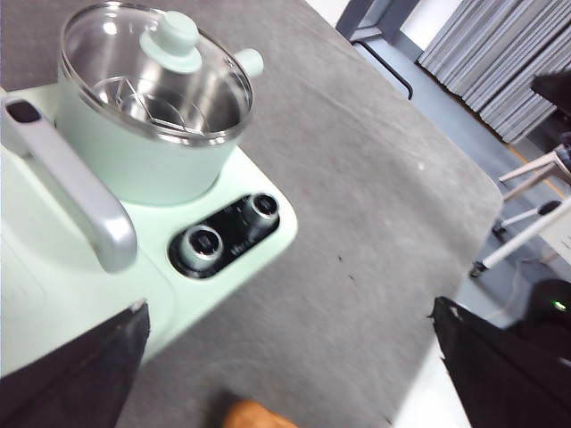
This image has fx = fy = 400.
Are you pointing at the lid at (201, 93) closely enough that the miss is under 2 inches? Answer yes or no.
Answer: no
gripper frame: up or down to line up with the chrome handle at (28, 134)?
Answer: up
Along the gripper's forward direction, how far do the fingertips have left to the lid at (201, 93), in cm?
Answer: roughly 28.9 centimeters
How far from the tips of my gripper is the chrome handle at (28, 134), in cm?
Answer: roughly 24.5 centimeters
